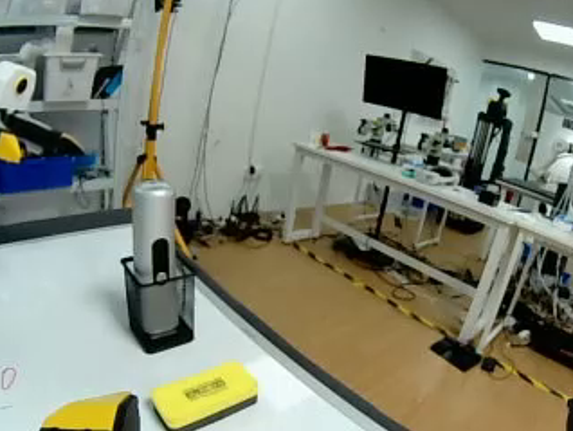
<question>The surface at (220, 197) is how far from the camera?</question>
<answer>118.4 in from the camera.</answer>
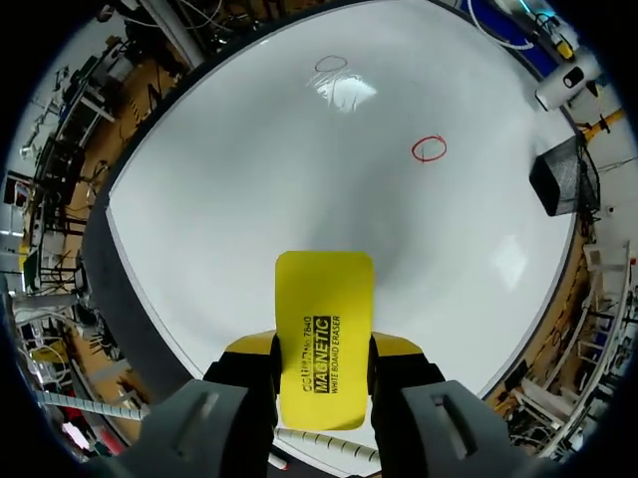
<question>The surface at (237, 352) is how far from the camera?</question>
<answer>2.9 in from the camera.</answer>
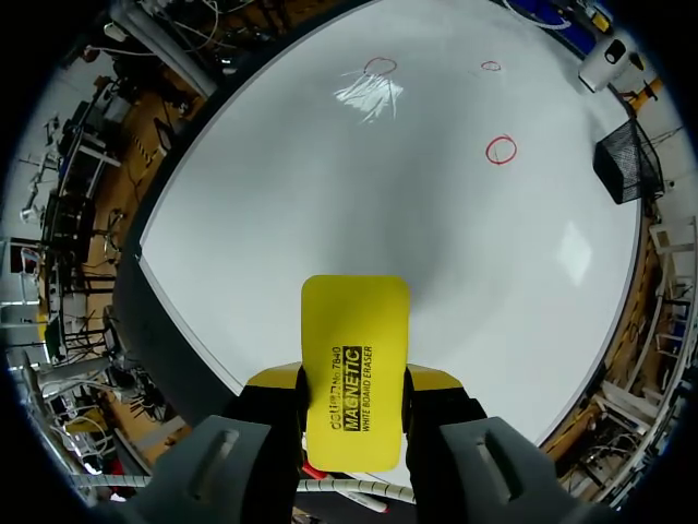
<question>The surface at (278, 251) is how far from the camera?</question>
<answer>7.5 in from the camera.</answer>
